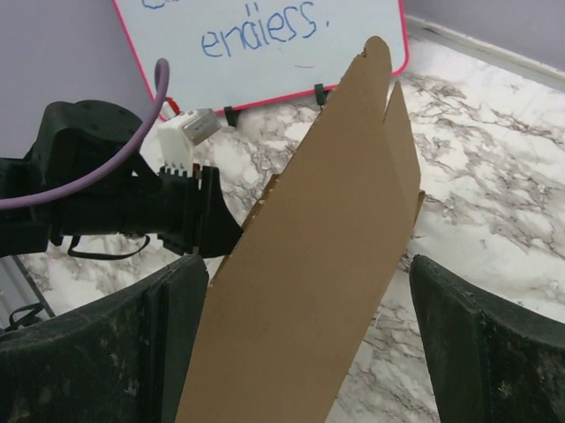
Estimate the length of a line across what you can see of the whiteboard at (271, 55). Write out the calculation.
True size ≈ 42.2 cm
Edge pixels: (135, 55), (407, 55)
Size in pixels = 407 - 135 = 272 px
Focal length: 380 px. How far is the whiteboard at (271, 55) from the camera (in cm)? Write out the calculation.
Distance = focal length × true size / size in pixels = 380 × 42.2 / 272 = 59.0 cm
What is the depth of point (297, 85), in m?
0.594
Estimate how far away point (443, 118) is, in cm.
54.8
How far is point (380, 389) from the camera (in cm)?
42.3
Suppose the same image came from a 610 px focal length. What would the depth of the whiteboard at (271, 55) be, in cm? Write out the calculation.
Distance = focal length × true size / size in pixels = 610 × 42.2 / 272 = 94.6 cm
